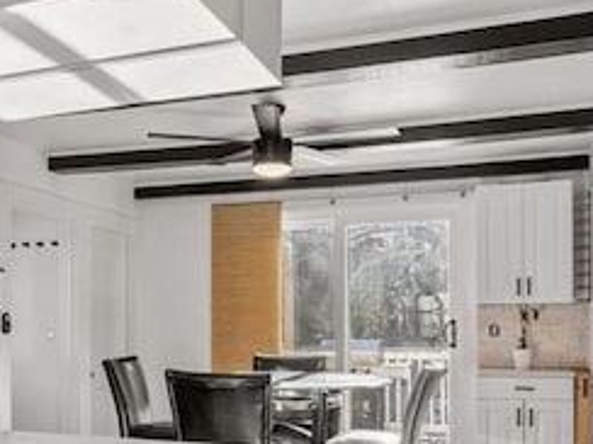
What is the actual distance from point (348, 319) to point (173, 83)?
4.23m

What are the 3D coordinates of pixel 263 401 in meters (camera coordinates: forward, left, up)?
(3.12, 0.16, -0.81)

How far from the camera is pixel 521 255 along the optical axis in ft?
17.0

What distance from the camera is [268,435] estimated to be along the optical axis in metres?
3.16

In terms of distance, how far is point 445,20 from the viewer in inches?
118

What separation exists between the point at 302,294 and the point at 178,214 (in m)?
1.28

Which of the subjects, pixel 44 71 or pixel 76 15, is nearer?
pixel 76 15

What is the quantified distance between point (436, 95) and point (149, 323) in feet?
10.9

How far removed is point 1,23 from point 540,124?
344cm

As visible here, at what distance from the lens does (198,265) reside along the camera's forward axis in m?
6.08

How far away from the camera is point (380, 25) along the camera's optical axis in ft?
9.93

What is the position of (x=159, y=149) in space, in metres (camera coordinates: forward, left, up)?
(4.59, 0.90, 0.45)

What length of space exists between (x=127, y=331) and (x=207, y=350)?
2.43 feet

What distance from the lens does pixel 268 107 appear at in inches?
132

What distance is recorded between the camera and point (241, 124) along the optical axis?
15.2 feet

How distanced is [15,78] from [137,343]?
4.60m

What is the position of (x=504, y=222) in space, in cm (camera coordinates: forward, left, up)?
(525, -144, -3)

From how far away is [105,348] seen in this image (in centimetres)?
566

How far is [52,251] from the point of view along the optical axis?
17.2ft

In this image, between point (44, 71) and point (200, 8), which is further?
point (44, 71)
